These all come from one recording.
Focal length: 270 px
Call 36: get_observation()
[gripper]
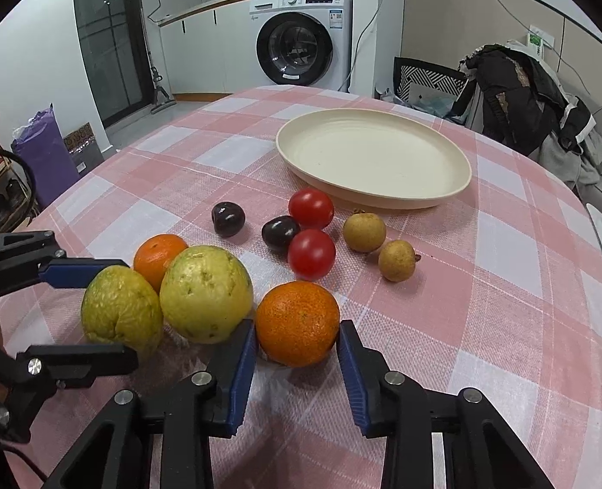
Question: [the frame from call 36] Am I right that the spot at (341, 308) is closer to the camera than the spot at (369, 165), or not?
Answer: yes

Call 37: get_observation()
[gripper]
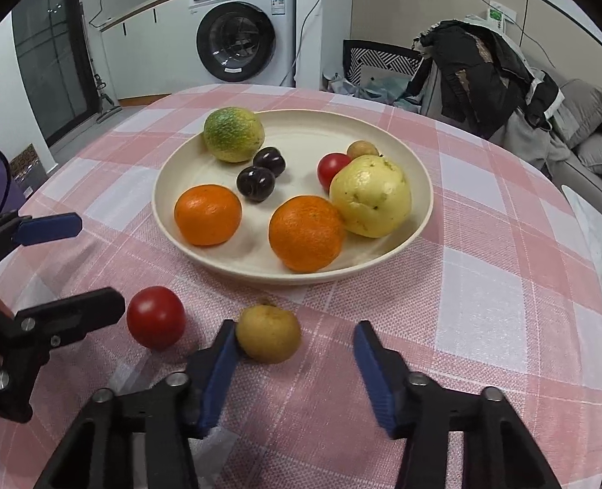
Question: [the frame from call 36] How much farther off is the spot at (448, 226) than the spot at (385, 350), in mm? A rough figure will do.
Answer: 64 millimeters

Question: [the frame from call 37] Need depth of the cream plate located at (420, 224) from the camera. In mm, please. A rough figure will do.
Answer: 135 millimeters

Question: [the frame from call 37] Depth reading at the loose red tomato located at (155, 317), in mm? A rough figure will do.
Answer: 100 millimeters

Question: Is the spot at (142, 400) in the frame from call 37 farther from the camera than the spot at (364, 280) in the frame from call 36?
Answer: no

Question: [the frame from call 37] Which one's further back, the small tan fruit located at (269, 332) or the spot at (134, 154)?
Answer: the spot at (134, 154)

